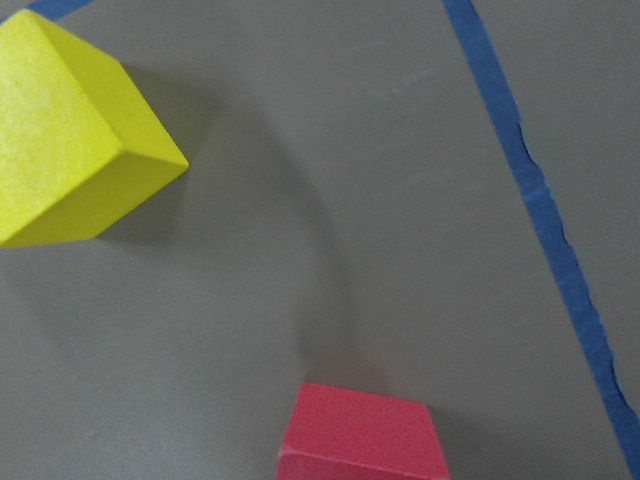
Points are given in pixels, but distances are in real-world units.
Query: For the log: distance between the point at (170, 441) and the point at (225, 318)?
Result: 5.7 cm
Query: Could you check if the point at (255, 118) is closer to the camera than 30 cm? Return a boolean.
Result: true
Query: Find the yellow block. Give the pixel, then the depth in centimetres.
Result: (70, 149), 12.8 cm
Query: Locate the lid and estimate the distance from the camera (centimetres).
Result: can't see any lid
